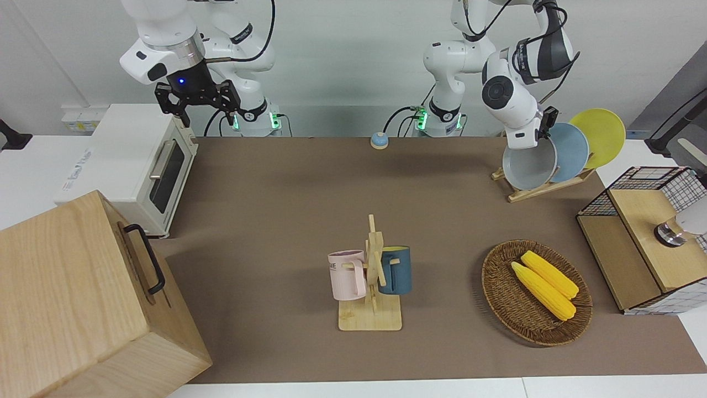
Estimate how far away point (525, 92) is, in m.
0.752
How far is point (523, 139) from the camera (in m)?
0.838
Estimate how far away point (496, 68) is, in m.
0.771
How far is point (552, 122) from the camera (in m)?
0.933
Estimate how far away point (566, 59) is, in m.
0.712
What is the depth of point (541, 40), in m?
0.724
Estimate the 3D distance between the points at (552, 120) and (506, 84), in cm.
29.5
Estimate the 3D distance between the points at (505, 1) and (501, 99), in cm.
28.2
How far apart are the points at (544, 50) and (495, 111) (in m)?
0.153
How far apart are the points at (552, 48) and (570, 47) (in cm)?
4.5
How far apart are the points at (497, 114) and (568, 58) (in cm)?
17.0
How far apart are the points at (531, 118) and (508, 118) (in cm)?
7.2
